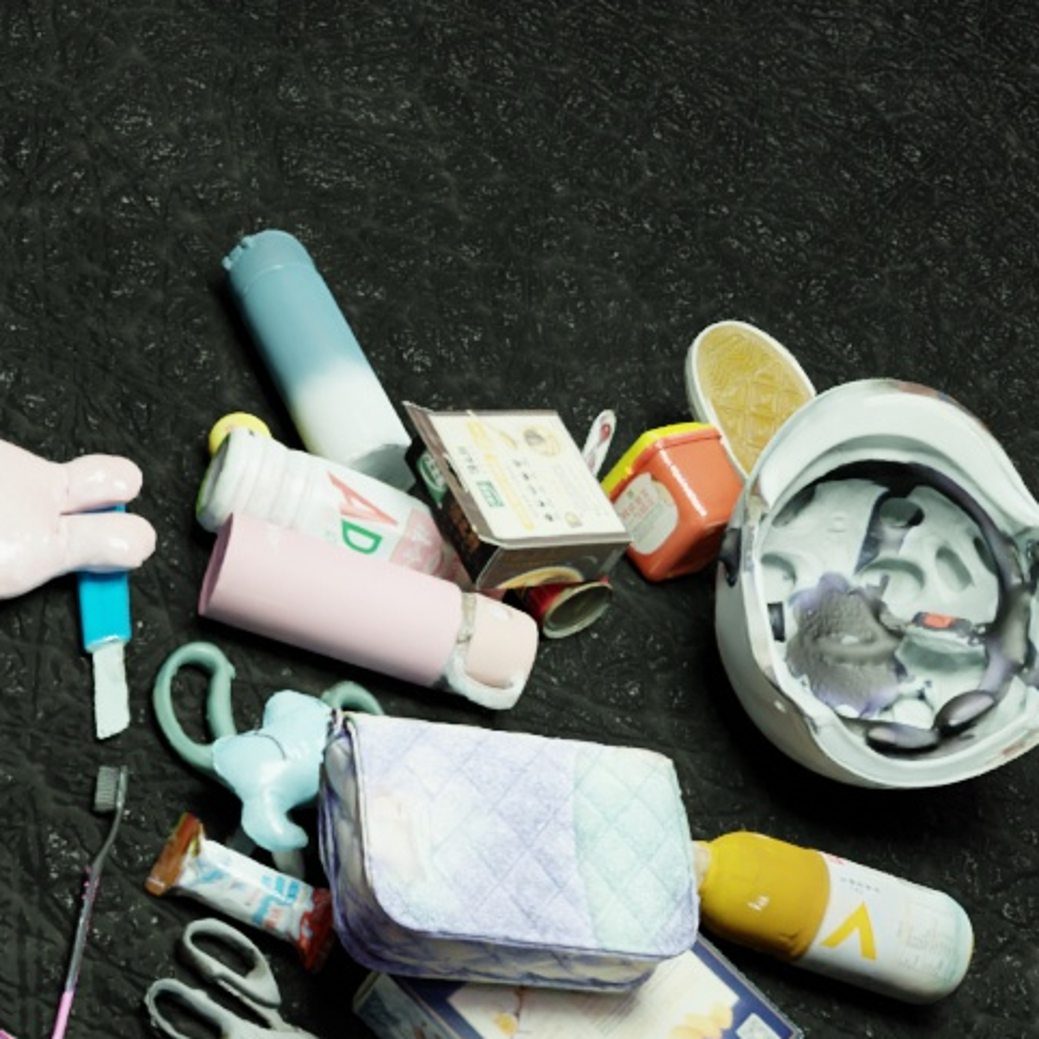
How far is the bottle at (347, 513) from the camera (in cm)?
122.8
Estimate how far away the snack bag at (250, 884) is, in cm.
103.3
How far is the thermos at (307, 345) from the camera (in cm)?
132.2
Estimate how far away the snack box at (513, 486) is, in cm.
122.4
